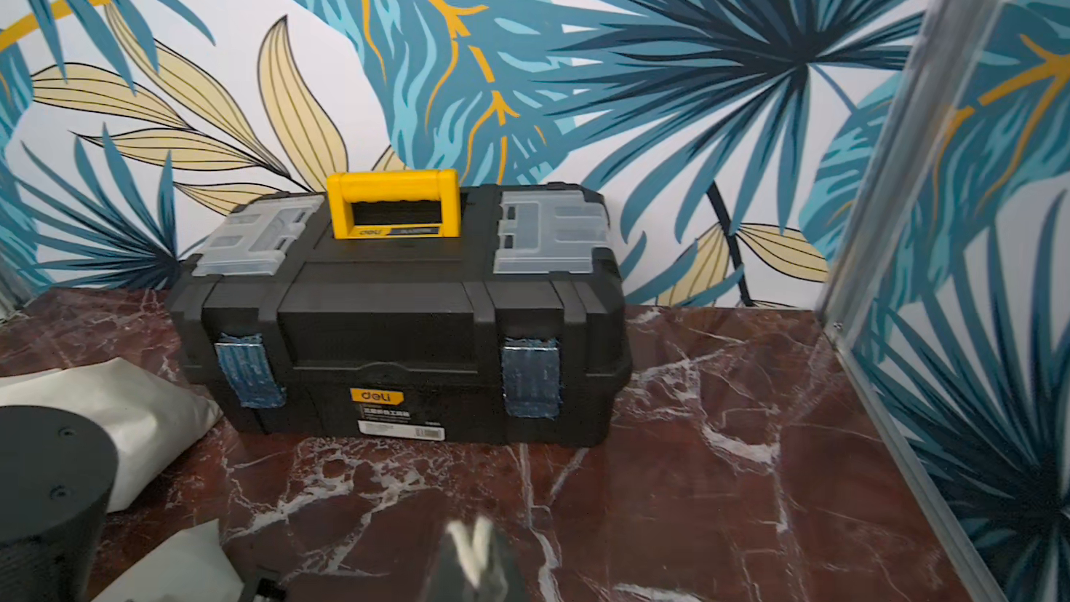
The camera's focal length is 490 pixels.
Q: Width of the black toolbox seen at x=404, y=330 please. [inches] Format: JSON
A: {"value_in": 9.4}
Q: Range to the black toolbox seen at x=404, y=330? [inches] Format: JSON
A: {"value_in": 16.2}
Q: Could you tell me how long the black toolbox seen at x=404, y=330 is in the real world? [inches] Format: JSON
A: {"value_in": 15.4}
